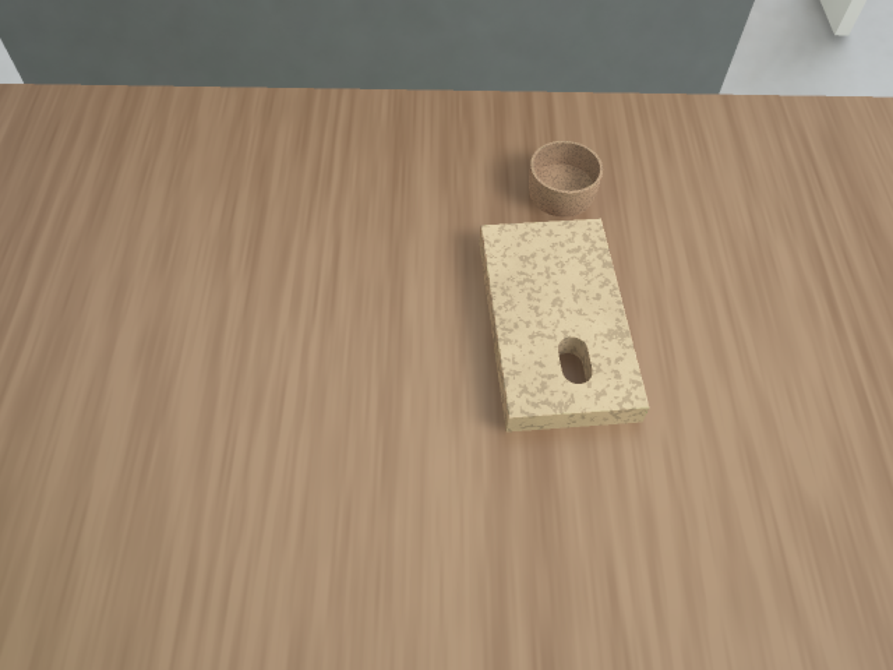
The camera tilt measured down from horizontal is 57°.
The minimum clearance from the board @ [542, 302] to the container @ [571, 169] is 0.015 metres.
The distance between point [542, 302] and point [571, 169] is 0.116 metres.
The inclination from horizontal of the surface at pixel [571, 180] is 0°.
